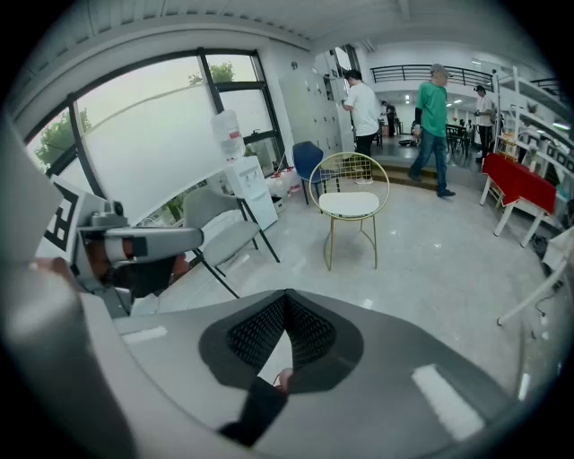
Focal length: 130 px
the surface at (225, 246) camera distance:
85cm
